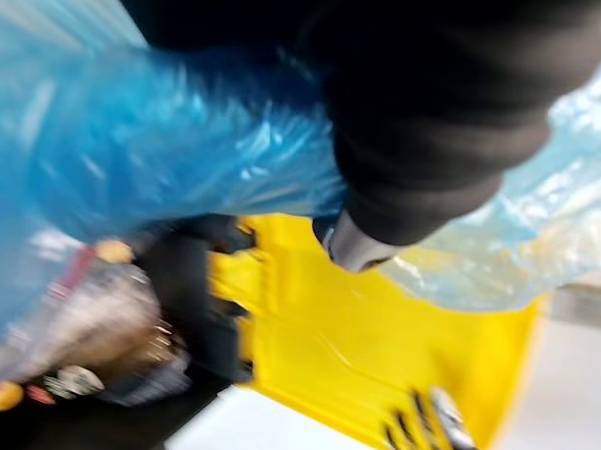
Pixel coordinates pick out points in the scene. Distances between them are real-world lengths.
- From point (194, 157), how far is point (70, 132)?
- 3 centimetres.
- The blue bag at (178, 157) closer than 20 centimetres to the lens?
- Yes.
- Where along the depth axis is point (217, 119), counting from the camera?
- 8 centimetres.
